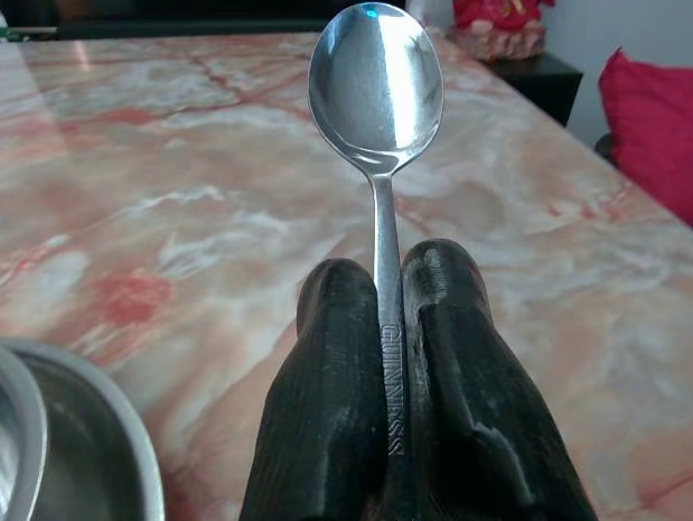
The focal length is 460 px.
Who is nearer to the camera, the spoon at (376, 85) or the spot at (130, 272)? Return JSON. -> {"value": "spoon at (376, 85)"}
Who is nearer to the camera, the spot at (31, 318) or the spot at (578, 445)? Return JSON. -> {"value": "spot at (578, 445)"}
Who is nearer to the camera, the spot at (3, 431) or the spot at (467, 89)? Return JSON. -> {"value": "spot at (3, 431)"}
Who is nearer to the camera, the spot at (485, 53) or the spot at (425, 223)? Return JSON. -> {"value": "spot at (425, 223)"}
